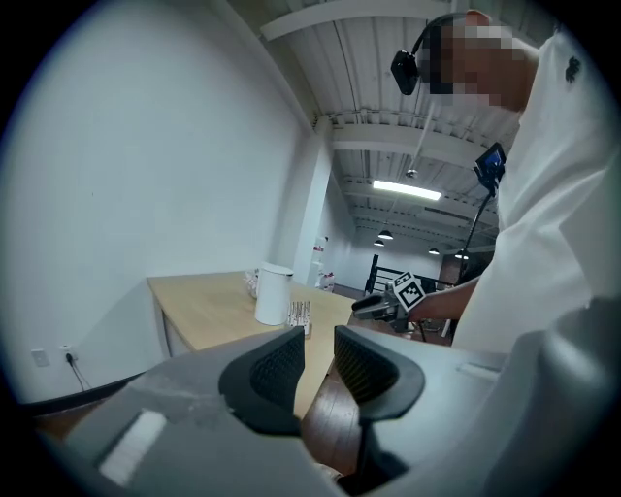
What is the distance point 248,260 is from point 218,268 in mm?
298

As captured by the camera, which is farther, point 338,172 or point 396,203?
point 396,203

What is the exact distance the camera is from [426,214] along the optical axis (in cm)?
322.5

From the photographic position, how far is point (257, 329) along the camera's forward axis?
48.2 centimetres

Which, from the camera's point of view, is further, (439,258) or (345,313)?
(439,258)

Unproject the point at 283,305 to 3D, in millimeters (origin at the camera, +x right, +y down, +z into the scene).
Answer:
(-114, 228, 563)

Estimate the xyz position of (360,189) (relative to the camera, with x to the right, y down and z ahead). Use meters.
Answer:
(1.183, -1.448, 3.340)

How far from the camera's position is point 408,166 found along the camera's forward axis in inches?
85.21

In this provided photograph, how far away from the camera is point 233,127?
77.6cm

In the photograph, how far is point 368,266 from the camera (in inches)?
175.13

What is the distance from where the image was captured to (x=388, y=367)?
52 millimetres

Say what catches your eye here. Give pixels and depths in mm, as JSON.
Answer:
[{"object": "card", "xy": [299, 314], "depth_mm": 493}]

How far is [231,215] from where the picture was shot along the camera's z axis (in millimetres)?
989

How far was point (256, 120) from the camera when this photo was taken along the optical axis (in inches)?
35.84

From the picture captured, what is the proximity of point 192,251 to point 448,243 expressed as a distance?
6101mm

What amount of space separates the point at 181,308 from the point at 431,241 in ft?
18.934

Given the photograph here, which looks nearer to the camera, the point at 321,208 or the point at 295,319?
the point at 295,319

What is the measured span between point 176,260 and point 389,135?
2.527 m
